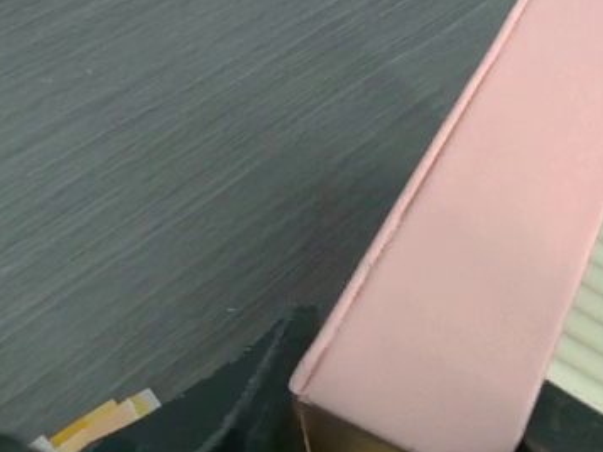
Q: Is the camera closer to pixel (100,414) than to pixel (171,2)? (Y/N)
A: Y
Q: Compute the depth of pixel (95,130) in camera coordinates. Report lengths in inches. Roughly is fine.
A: around 14 inches
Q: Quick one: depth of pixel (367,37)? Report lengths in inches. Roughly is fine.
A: around 17 inches
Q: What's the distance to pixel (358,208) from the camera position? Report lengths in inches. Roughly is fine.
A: around 14 inches
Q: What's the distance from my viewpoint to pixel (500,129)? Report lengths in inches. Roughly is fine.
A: around 4 inches
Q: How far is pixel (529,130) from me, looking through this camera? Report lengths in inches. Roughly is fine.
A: around 4 inches
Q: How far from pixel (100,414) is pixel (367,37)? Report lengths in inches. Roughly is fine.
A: around 11 inches
